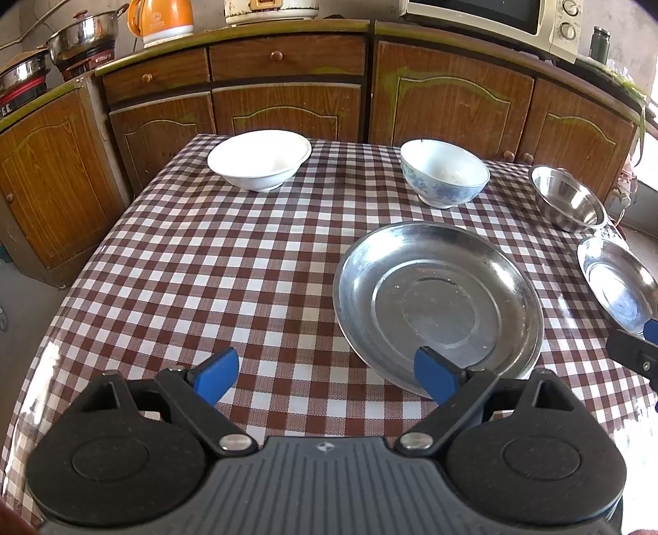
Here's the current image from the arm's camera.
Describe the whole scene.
A table covered in a brown and white checked cloth holds a white bowl, a patterned pale blue bowl, a large round metal plate and smaller metal dishes. Behind it are brown wooden cabinets with a counter on top, where pots, an orange and white kettle and a microwave sit. A black gripper with blue tips fills the bottom of the view.
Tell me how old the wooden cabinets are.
The photo can't show how old the cabinets are.
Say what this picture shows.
A black gripper with blue-tipped jaws is in front of a kitchen table with a checked cloth, holding several bowls and metal dishes.
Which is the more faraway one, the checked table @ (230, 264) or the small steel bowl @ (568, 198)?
Of the checked table @ (230, 264) and the small steel bowl @ (568, 198), the camera is farther from the small steel bowl.
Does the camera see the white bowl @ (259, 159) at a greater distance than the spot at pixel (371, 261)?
yep
